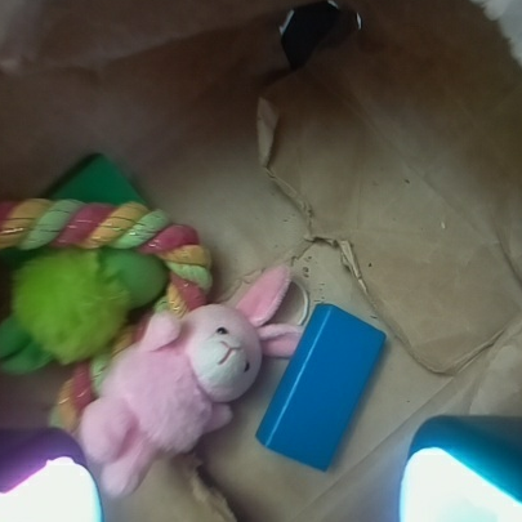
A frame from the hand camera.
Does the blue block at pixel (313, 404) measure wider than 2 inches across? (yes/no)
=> No.
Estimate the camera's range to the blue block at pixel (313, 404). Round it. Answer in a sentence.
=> Relative to the camera, the blue block at pixel (313, 404) sits at a depth of 7 inches.
